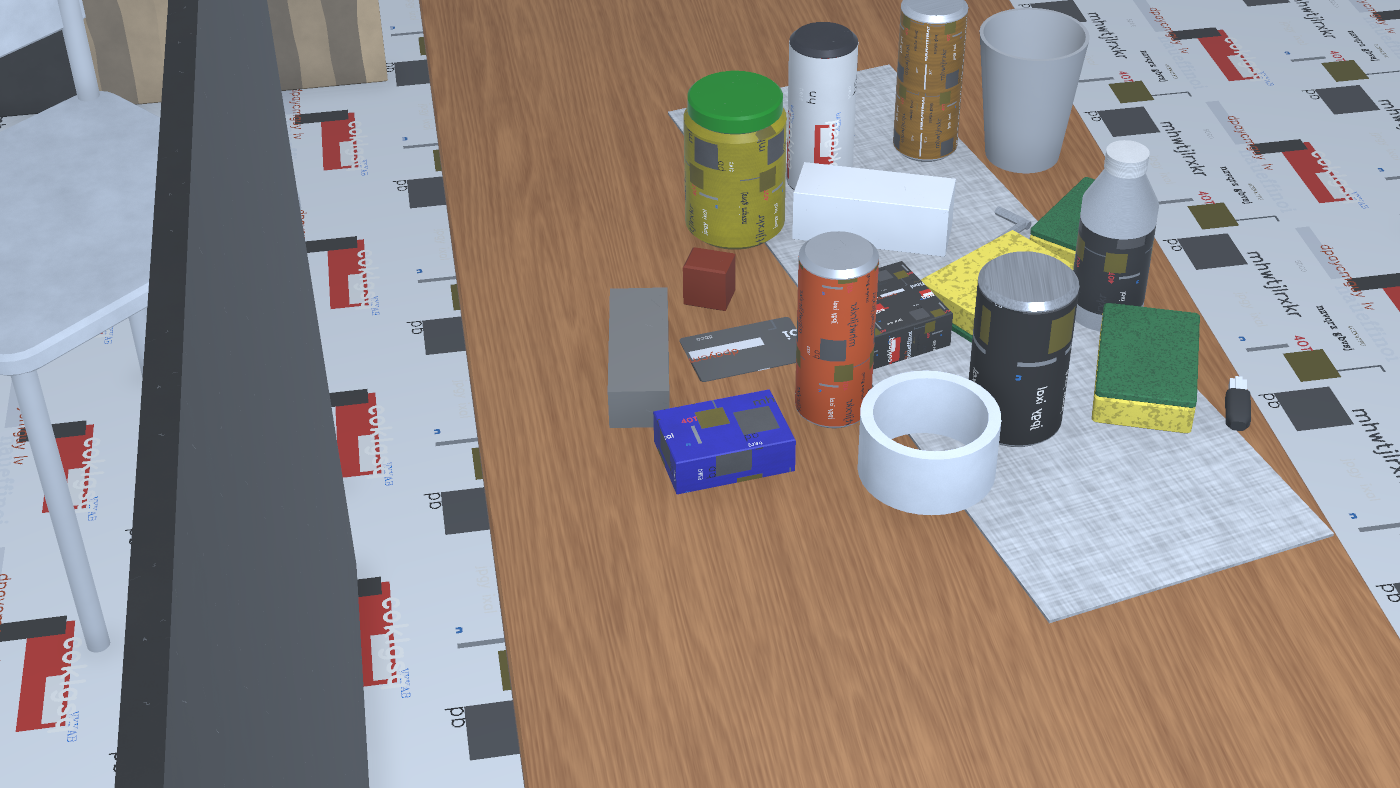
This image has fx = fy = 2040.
Query: Report the depth value at the can seen at column 1024, row 342.
[a] 1.0 feet
[b] 4.4 feet
[c] 2.1 feet
Result: b
Query: What's the range from the camera to point column 1160, row 228?
[a] 10.5 feet
[b] 7.2 feet
Result: a
Query: So how far is point column 1055, row 150 from the block seen at column 875, row 207?
[a] 0.6 feet
[b] 1.3 feet
Result: a
Query: How much distance separates the camera from point column 981, row 433?
[a] 3.1 feet
[b] 4.5 feet
Result: b
Query: Check whether point column 26, row 187 lies at a greater depth than the block seen at column 875, row 207.
[a] No
[b] Yes
Result: b
Query: For this image, determine the depth of point column 1104, row 139.
[a] 6.4 feet
[b] 11.1 feet
Result: b
Query: How far away from the viewer does point column 1024, row 71 sit?
[a] 11.8 feet
[b] 7.9 feet
[c] 5.2 feet
Result: c
